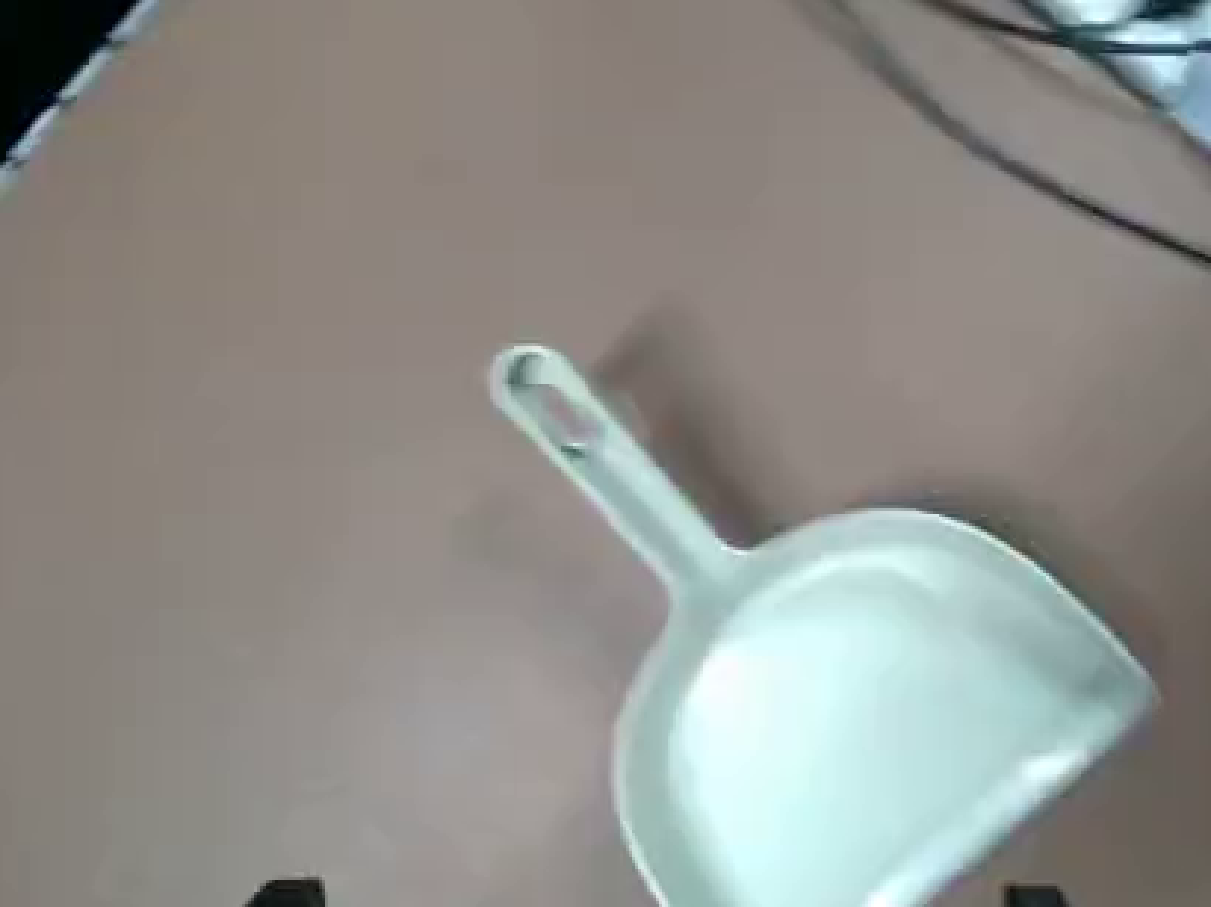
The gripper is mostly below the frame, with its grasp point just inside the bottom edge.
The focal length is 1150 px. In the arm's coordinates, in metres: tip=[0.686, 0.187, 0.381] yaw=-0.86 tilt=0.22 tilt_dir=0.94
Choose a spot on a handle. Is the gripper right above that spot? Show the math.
Handle: pixel (539, 388)
Going straight down, the gripper lands at: (769, 706)
Offset right in the picture ~ -0.102 m
Offset up in the picture ~ 0.145 m
Picture right, in the arm's axes = (cos(yaw), sin(yaw)) = (cos(-0.86), sin(-0.86)) = (0.652, -0.758)
Picture up, in the arm's axes = (-sin(yaw), cos(yaw)) = (0.758, 0.652)
Move = offset right * picture right + offset up * picture up = -0.102 * (0.652, -0.758) + 0.145 * (0.758, 0.652) = (0.043, 0.172) m
Target = tip + move = (0.686, 0.187) + (0.043, 0.172) = (0.729, 0.359) m
Length of the move = sqrt(0.043**2 + 0.172**2) = 0.177 m
Lined up (within 0.02 m)? 0.177 >= 0.02, so no
